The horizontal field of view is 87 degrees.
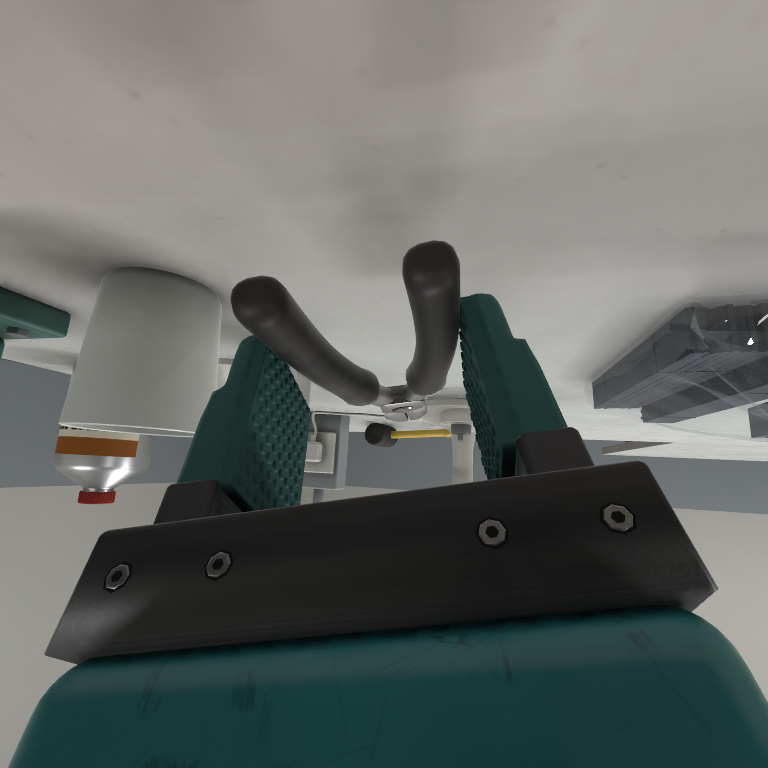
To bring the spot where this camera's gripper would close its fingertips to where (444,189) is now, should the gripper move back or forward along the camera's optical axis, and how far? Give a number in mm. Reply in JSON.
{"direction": "forward", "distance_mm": 31}

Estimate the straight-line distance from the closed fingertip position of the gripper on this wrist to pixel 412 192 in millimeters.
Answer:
79

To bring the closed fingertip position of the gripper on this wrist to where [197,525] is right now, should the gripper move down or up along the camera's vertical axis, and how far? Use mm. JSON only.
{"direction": "down", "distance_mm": 32}

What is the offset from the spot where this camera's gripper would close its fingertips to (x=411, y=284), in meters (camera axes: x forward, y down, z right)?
(-0.042, -0.015, 0.009)

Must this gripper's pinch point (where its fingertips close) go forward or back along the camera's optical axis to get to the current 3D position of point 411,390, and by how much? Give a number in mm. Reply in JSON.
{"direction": "forward", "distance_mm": 46}

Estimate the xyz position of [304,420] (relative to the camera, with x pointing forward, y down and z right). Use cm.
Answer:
(13.8, 1.2, -2.7)

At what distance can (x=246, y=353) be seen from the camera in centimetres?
11.4

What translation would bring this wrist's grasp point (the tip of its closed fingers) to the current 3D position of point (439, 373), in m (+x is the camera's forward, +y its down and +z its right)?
(0.020, 0.003, 0.023)

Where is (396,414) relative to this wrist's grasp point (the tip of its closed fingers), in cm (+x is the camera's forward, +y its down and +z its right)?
(9.6, 2.4, 1.0)

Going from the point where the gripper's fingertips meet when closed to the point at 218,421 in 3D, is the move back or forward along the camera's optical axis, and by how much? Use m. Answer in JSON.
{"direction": "back", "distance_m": 0.034}

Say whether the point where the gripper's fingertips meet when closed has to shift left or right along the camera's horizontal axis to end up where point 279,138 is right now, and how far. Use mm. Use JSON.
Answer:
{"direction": "left", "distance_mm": 34}

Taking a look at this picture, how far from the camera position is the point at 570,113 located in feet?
0.41

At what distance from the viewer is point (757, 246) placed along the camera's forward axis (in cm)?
18.9

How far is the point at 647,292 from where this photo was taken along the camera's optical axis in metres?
0.24

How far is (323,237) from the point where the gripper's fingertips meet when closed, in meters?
0.10

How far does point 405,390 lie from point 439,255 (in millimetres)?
114

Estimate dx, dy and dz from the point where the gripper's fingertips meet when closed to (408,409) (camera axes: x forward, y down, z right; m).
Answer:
(0.081, 0.021, 0.016)

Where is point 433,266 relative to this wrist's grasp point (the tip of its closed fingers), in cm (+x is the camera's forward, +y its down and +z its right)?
(-4.5, -1.8, 1.3)
